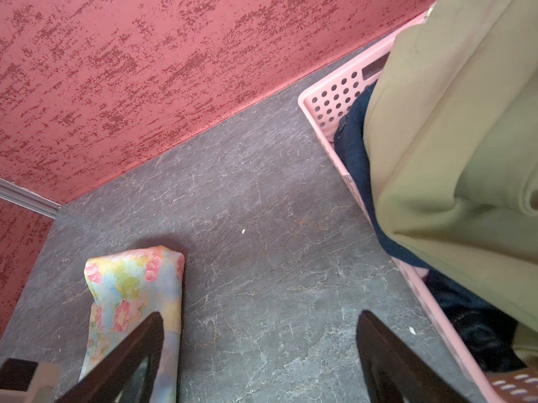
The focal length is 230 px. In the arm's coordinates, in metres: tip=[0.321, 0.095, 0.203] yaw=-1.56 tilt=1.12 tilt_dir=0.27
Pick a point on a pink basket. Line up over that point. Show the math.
Pink basket: at (326, 99)
Going straight down, the gripper lands at: (344, 347)
Gap right in the picture ≈ 0.044 m (measured in the arm's xy plane; from this camera angle, the point appears left of the landing spot)
Gap up in the picture ≈ 0.282 m
Picture right, in the arm's axes = (cos(yaw), sin(yaw)) = (cos(-1.56), sin(-1.56)) = (0.011, -1.000)
Picture up, in the arm's axes = (-sin(yaw), cos(yaw)) = (1.000, 0.011)
Move = gap right × picture right + gap up × picture up = 0.044 × (0.011, -1.000) + 0.282 × (1.000, 0.011) = (0.282, -0.041) m
Goal = tip + move = (0.321, 0.095) + (0.282, -0.041) = (0.603, 0.054) m
Length of the move = √(0.282² + (-0.041)²) = 0.285 m
Lined up already (within 0.02 m)? 0.285 ≥ 0.02, so no
